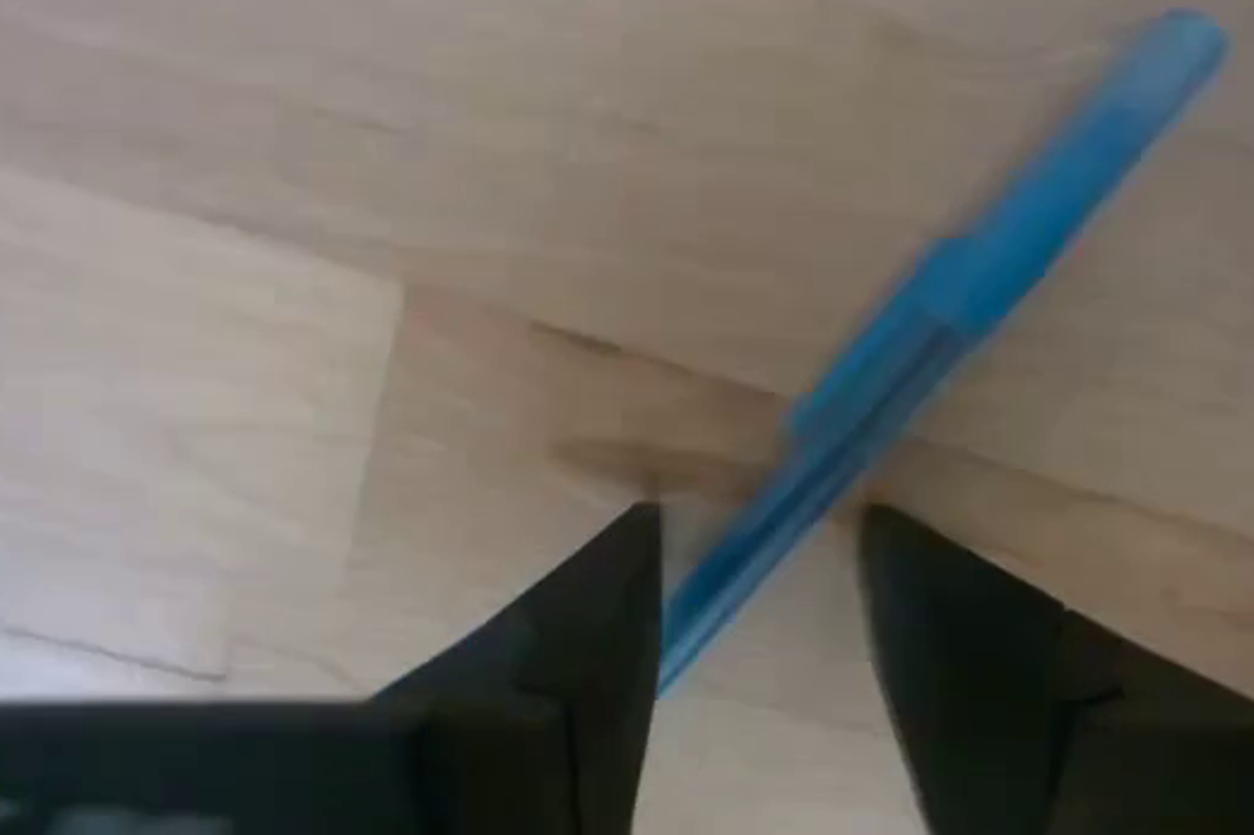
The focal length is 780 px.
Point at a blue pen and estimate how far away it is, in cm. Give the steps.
Position in the image: (963, 318)
Endpoints: (879, 306), (953, 372)
Size in the image = sqrt((953 - 879)^2 + (372 - 306)^2) = 99 px
Real size: about 1.3 cm
Distance from the camera = focal length * real size / size in the image = 780 * 1.3 / 99 = 10.2 cm
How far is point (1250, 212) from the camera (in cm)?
9.2
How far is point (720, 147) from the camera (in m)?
0.090
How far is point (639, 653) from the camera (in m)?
0.077
